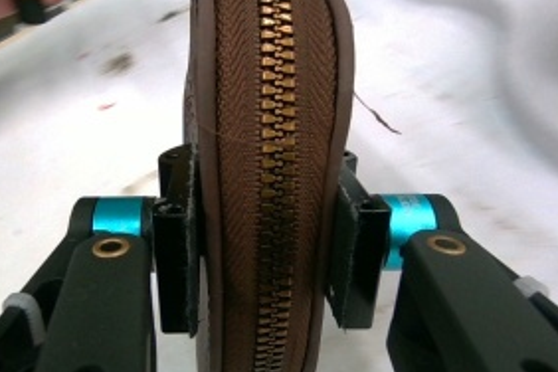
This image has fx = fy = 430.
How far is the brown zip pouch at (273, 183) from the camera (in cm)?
8.6
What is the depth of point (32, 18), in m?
0.318
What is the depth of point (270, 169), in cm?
8.3
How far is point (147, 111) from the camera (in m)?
0.274
